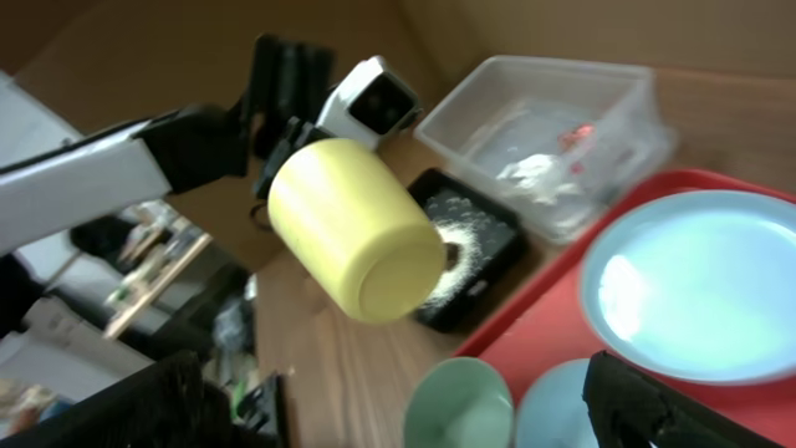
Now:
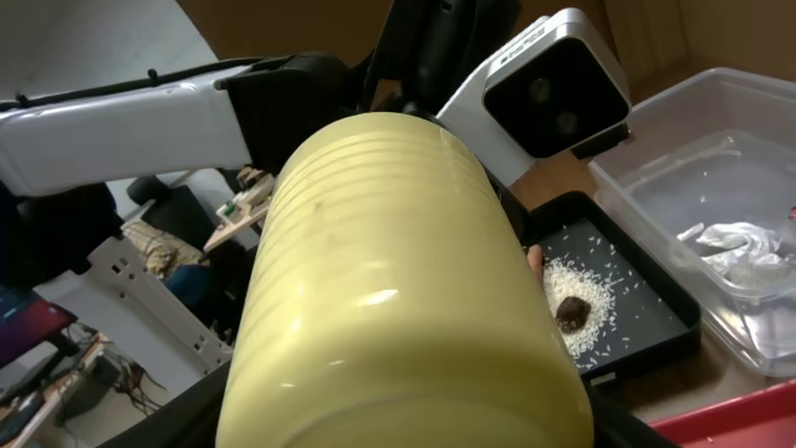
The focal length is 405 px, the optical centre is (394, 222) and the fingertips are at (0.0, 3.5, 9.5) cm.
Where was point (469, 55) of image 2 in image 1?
[315, 87]
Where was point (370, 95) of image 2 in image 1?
[248, 124]
